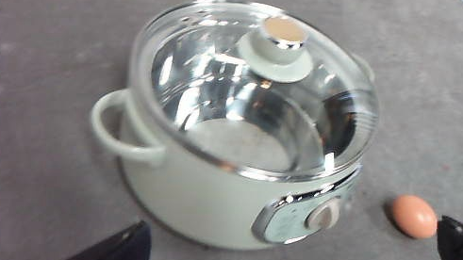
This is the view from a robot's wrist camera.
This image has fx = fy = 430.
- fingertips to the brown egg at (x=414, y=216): 41cm
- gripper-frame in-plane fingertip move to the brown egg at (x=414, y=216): 14cm right and 18cm down
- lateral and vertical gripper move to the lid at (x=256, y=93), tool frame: 5cm left and 5cm down
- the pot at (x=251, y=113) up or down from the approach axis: down
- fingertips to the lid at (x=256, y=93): 39cm
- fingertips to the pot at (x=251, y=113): 41cm
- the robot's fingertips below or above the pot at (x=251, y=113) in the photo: below
